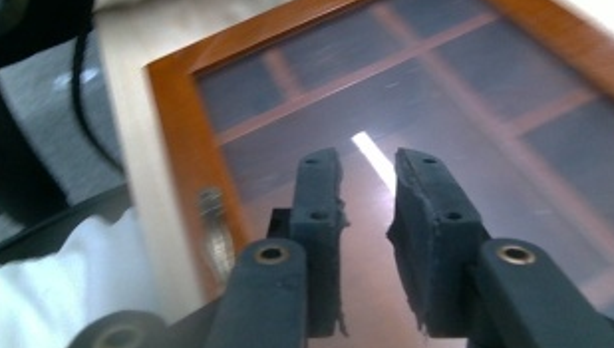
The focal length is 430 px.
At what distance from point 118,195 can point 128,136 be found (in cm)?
17.7

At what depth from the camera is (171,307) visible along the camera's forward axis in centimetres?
22.4

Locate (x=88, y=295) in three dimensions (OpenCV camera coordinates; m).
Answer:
(-0.151, 0.084, 0.310)

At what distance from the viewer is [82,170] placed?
4.503ft

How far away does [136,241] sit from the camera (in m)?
0.330

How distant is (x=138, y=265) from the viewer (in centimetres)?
31.2

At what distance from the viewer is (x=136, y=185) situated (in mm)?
275

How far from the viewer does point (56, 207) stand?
20.43 inches

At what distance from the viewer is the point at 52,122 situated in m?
1.542

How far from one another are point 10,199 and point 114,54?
0.235 m

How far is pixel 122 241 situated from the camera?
0.335 meters

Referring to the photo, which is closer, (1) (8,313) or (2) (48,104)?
(1) (8,313)

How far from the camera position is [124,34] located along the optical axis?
1.219 ft

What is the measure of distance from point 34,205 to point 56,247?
0.082m

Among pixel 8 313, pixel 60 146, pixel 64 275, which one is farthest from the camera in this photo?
pixel 60 146

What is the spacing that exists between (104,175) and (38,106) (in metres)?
0.519

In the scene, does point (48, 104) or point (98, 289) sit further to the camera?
point (48, 104)

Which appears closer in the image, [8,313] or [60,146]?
[8,313]

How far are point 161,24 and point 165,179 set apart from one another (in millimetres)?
164

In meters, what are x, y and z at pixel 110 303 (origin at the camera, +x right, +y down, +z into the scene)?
(-0.130, 0.086, 0.296)

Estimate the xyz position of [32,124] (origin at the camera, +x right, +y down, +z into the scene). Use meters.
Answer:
(-0.962, -0.176, 1.557)

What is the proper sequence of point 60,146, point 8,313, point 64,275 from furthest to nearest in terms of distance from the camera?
1. point 60,146
2. point 64,275
3. point 8,313

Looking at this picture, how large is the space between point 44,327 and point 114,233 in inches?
3.19
